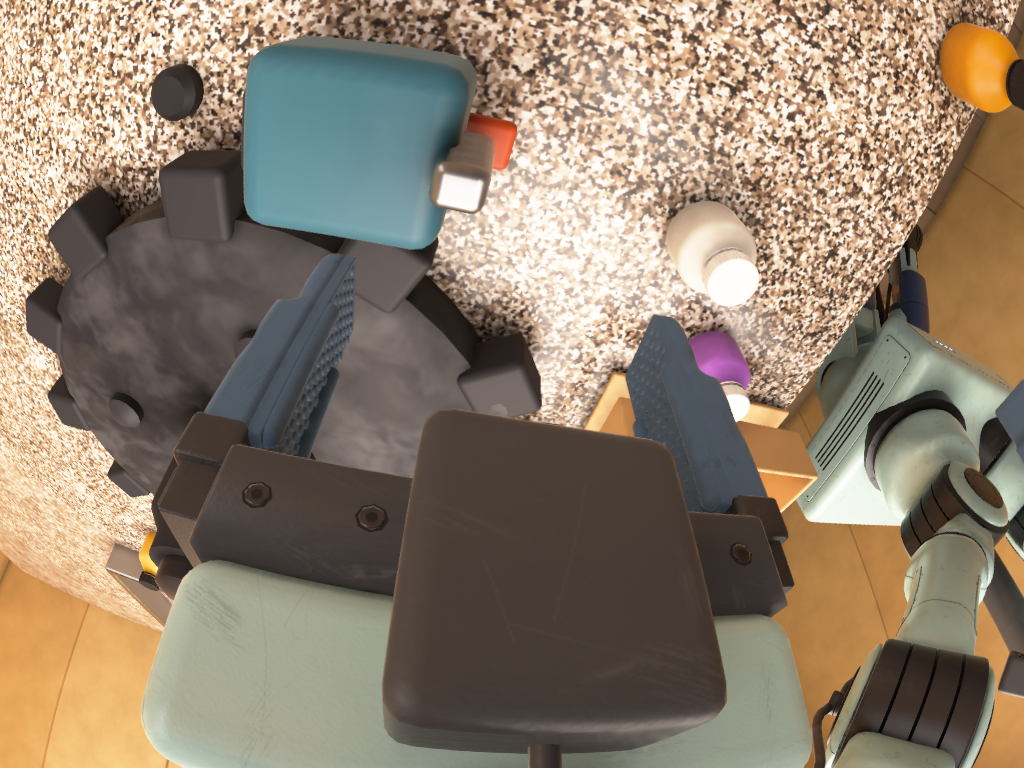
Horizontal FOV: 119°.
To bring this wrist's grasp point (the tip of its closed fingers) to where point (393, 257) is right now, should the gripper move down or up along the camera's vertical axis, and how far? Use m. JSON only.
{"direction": "up", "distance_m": 0.047}

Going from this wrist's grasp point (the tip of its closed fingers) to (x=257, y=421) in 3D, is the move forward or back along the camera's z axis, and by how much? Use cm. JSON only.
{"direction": "back", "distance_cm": 7.0}

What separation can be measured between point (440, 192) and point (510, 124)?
0.254ft

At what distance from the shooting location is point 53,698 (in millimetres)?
858

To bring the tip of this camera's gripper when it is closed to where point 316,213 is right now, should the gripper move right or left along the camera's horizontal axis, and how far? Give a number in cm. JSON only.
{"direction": "left", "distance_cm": 8.0}

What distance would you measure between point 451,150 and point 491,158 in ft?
0.057

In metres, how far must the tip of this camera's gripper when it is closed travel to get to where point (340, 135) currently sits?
0.100

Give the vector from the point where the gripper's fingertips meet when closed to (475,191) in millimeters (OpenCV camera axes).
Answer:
(-10, -50, 14)

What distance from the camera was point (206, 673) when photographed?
43mm

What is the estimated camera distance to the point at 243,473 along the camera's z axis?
0.066 metres

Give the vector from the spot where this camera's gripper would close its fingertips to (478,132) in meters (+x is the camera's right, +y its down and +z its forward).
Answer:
(-0.013, -0.102, 0.062)

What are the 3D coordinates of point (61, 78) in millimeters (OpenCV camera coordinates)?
(-314, -213, 190)

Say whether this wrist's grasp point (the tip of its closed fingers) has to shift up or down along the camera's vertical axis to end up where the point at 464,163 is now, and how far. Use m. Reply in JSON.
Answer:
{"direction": "up", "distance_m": 0.060}

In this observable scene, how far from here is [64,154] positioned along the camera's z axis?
0.752ft

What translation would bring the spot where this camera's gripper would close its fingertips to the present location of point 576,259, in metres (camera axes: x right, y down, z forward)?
(0.046, -0.060, 0.154)

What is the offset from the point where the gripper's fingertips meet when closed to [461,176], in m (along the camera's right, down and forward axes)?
(-0.015, -0.054, 0.010)

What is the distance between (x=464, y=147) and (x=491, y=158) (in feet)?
0.039

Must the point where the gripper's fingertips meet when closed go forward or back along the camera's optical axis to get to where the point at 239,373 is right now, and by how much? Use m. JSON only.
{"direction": "back", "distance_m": 0.063}

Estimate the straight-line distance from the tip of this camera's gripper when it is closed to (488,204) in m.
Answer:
0.155

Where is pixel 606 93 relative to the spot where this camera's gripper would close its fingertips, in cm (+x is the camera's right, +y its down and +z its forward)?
(5.6, -13.9, 7.8)
